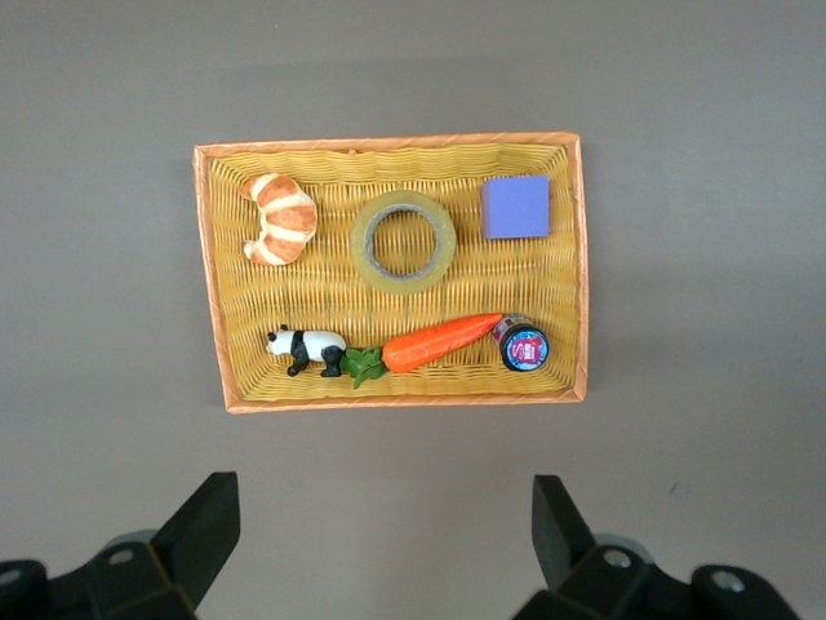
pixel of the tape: (x=360, y=244)
